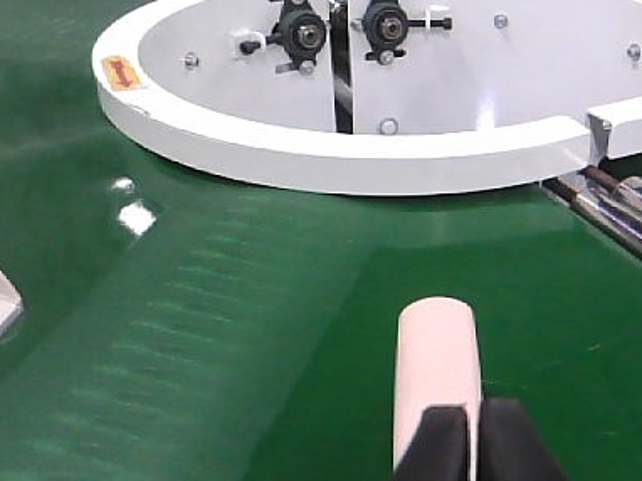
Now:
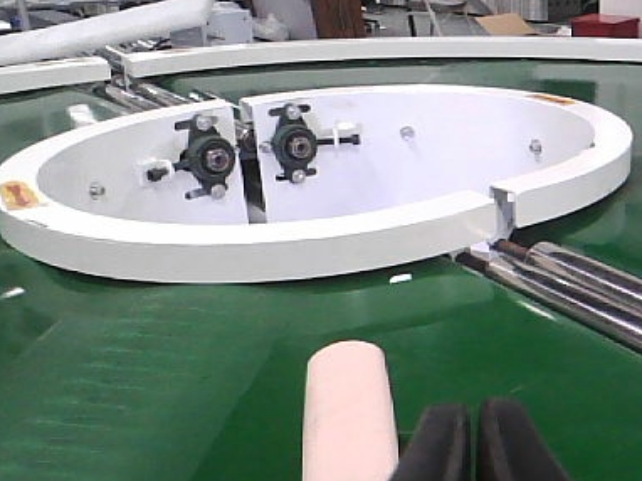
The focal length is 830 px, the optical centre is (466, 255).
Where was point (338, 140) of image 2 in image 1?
[430, 22]
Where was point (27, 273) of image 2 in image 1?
[127, 154]
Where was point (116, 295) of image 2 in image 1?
[213, 192]
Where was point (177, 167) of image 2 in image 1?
[269, 40]
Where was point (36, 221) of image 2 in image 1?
[139, 107]
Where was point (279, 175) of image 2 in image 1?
[368, 54]
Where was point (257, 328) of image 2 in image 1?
[347, 247]
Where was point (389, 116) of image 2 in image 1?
[484, 2]
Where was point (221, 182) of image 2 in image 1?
[310, 58]
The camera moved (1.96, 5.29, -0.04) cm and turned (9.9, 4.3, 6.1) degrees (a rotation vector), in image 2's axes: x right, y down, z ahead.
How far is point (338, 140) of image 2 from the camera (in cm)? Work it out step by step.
Same point in image 1: (430, 22)
Lens distortion: small
Without the rotation = (430, 22) rotated by (-9.9, -4.3, -6.1) degrees = (353, 178)
Parallax in y = 178 - 140 = 38 px
Pixels from centre = 178 - 255 = -77 px
Depth = (focal length * move down - pixels from centre * move ahead) / parallax = (830 * 5.29 - (-77) * (-0.04)) / 38 = (4390.7 - 3.08) / 38 = 4387.62 / 38 = 115.5 cm
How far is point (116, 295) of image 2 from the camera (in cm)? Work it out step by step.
Same point in image 1: (213, 192)
Lens distortion: small
Without the rotation = (213, 192) rotated by (-9.9, -4.3, -6.1) degrees = (144, 367)
Parallax in y = 367 - 295 = 72 px
Pixels from centre = 367 - 255 = 112 px
Depth = (focal length * move down - pixels from centre * move ahead) / parallax = (830 * 5.29 - 112 * (-0.04)) / 72 = (4390.7 - (-4.48)) / 72 = 4395.18 / 72 = 61.0 cm
